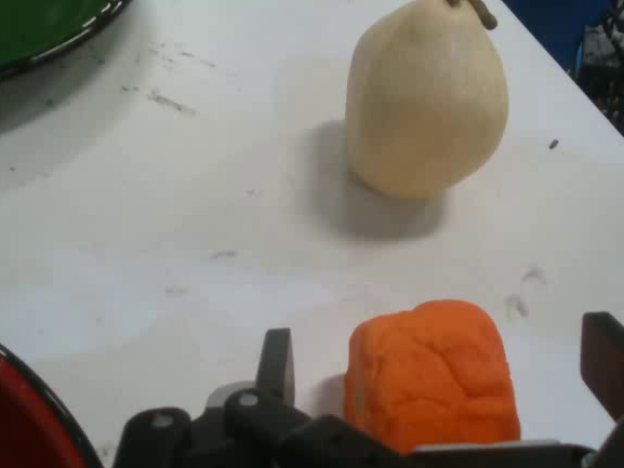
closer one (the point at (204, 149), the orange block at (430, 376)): the orange block at (430, 376)
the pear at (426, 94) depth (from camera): 244 mm
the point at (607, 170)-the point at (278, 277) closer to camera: the point at (278, 277)
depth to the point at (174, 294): 252 mm
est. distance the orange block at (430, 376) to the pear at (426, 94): 105 mm
